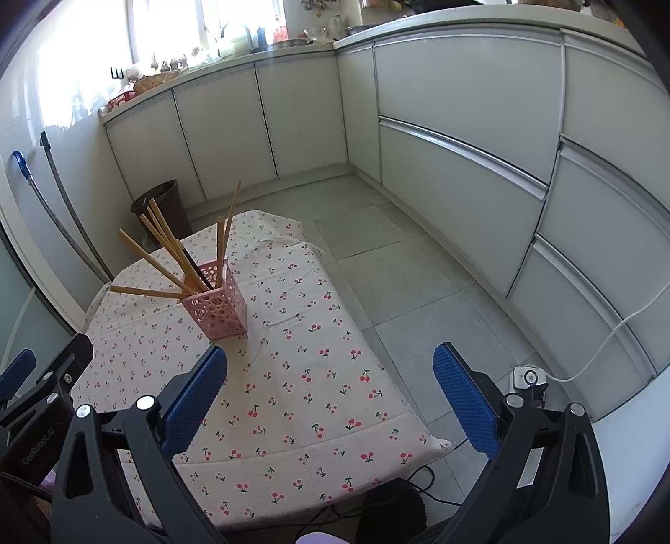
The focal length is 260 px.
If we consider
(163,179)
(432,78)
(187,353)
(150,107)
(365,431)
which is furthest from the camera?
(163,179)

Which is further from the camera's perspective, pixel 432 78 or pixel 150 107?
pixel 150 107

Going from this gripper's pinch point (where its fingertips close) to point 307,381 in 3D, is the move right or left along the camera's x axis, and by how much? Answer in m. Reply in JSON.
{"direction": "left", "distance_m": 0.031}

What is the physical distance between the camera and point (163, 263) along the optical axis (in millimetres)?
551

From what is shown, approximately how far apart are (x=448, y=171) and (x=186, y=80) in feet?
3.841

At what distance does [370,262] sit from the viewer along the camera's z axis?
87.0 centimetres

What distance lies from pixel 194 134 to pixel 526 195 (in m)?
1.317

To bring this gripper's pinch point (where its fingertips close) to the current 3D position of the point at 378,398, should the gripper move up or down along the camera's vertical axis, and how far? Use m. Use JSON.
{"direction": "down", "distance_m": 0.114}

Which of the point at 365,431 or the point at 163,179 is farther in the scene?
the point at 163,179

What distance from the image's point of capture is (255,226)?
605 millimetres

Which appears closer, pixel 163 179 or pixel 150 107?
pixel 150 107

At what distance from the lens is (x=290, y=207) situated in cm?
122.6

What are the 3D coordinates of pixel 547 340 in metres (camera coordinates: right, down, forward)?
(0.521, 0.152, 0.444)

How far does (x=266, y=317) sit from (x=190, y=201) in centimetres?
112.5

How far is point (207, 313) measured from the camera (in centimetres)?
34.1

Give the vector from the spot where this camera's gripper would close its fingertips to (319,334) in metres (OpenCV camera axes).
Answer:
(-0.017, 0.048, 0.243)

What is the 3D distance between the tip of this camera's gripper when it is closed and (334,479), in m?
0.211

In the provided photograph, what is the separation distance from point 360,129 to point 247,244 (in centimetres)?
86.2

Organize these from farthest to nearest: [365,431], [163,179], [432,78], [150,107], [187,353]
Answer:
[163,179], [150,107], [432,78], [187,353], [365,431]

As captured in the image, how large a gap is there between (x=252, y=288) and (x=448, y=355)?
0.413 m

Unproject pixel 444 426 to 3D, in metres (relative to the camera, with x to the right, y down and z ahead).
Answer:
(0.252, 0.330, 0.460)

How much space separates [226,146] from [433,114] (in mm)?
965

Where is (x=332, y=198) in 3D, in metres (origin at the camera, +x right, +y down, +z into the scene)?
(0.008, -0.387, 1.240)

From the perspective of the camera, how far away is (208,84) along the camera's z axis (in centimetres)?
84.5

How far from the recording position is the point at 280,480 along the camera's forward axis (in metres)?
0.224

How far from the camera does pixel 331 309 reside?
405mm

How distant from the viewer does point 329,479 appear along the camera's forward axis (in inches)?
8.76
